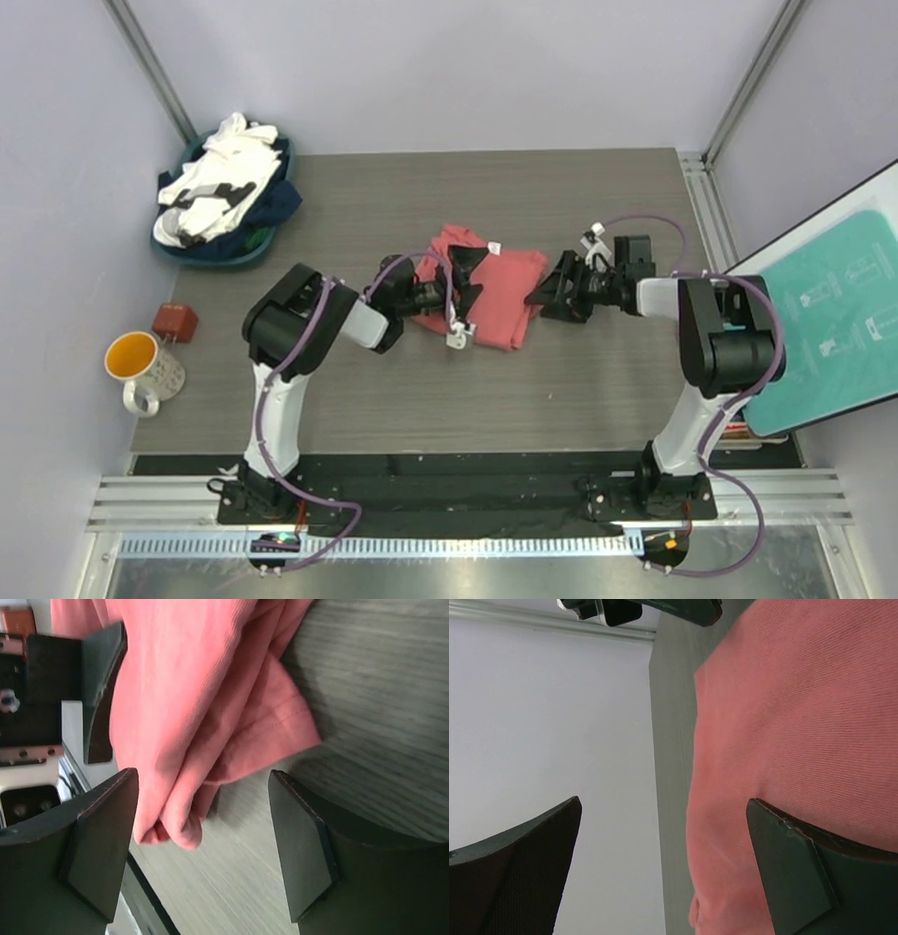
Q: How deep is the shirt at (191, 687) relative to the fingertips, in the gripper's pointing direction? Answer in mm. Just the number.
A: 17
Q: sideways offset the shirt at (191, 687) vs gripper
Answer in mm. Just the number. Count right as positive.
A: -4
